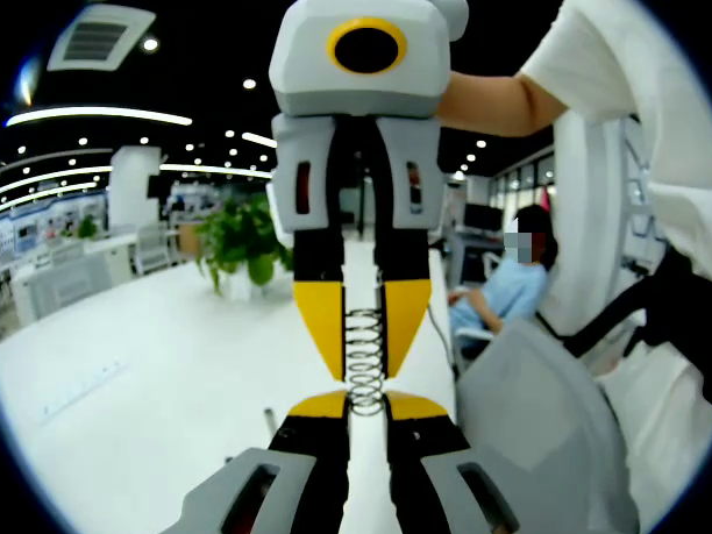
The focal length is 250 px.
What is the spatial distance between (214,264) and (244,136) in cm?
523.4

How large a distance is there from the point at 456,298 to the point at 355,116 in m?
1.195

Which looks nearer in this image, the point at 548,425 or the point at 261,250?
the point at 548,425

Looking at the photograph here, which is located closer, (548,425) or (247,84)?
(548,425)

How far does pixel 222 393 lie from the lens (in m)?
0.303

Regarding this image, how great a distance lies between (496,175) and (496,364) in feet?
21.407

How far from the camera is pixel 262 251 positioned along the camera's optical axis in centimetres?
60.3

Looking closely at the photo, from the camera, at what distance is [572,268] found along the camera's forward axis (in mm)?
1736

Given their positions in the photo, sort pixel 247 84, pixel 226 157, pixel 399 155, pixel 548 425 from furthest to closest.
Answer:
pixel 226 157 > pixel 247 84 > pixel 548 425 > pixel 399 155

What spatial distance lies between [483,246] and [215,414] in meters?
2.582

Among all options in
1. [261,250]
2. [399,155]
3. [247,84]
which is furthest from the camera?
[247,84]

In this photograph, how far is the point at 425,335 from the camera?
1.716 feet

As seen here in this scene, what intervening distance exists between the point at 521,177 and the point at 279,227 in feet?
18.416

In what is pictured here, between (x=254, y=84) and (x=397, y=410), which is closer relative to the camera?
(x=397, y=410)

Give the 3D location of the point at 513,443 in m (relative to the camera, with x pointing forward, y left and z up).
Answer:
(0.181, -0.177, -0.198)

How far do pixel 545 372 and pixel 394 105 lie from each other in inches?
12.11

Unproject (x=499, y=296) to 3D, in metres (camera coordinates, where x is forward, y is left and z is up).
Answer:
(0.926, -0.615, -0.121)

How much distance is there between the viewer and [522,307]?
2.614 ft

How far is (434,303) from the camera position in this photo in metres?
0.706

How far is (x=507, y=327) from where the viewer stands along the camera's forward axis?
1.038ft

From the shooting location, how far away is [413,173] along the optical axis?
107 mm

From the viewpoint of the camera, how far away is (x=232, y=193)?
5.308m

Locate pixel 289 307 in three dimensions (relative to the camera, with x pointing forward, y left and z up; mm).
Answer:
(640, 180, -108)
